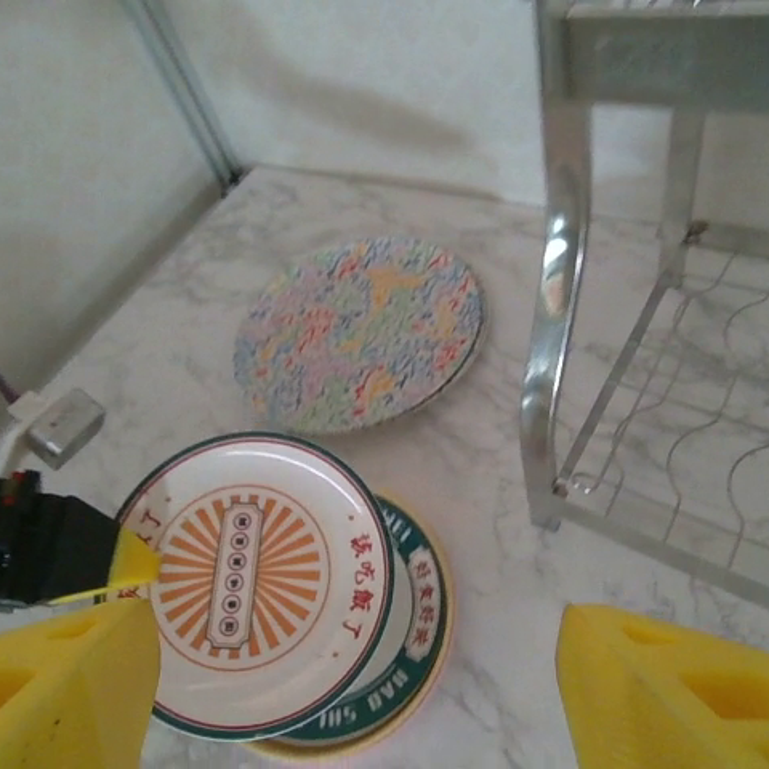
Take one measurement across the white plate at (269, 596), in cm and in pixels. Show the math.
Physical size: about 17.9 cm
Opposite edges: (211, 439), (304, 721)
Apparent size = sqrt((304 - 211)^2 + (721 - 439)^2) = 297 px
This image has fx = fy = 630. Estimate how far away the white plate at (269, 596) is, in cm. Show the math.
Distance = focal length * physical size / apparent size = 630 * 17.9 / 297 = 38.0 cm
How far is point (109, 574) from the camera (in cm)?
35.9
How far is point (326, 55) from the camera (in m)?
0.685
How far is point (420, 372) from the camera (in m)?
0.571
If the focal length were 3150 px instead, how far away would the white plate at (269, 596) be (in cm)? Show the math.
Distance = focal length * physical size / apparent size = 3150 * 17.9 / 297 = 189.8 cm
